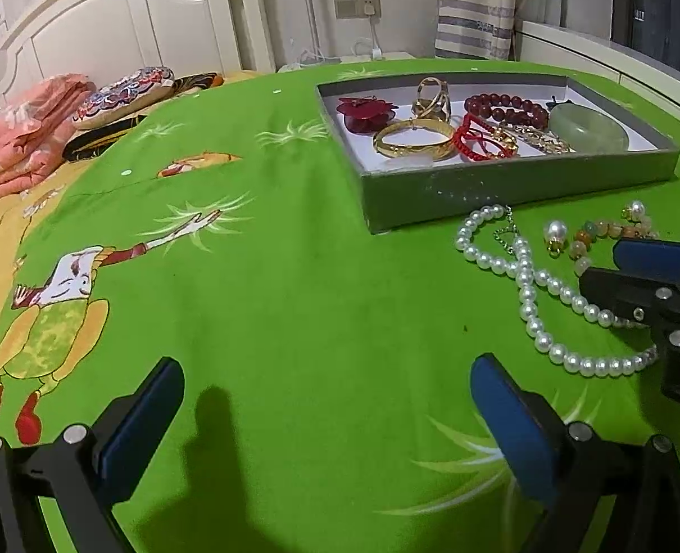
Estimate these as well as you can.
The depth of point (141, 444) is 7.6 cm.
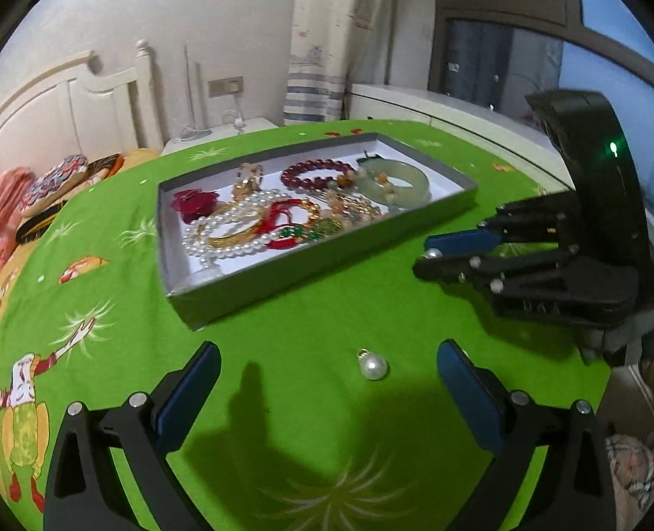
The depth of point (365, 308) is 16.3 cm.
